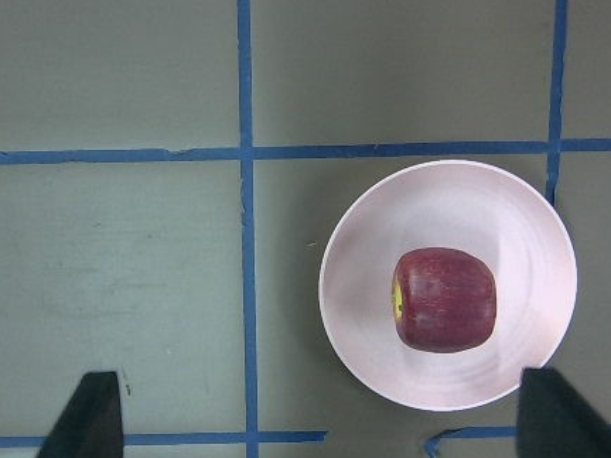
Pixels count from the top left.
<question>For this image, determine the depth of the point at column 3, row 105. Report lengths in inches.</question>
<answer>About 19.6 inches.</answer>
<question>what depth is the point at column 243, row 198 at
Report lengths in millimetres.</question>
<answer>I'd say 521 millimetres.</answer>
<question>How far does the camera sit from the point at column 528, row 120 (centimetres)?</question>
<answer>Around 52.3 centimetres.</answer>
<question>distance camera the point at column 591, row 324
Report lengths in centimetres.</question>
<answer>That's 55.4 centimetres.</answer>
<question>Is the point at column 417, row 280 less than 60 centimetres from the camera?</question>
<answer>Yep.</answer>
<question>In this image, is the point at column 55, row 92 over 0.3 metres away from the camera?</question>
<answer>Yep.</answer>
